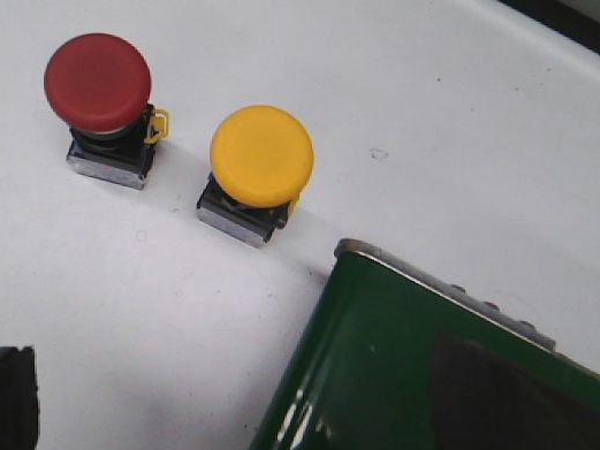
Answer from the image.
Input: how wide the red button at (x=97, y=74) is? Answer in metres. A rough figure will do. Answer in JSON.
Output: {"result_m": 0.04}
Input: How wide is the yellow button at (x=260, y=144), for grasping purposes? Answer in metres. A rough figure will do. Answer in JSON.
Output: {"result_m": 0.04}
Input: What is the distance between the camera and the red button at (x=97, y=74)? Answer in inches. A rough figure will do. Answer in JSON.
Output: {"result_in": 8}
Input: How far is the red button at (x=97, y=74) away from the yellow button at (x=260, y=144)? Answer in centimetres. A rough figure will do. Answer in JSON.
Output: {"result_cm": 6}
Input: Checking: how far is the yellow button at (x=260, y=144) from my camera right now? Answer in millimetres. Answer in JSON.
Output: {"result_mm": 203}
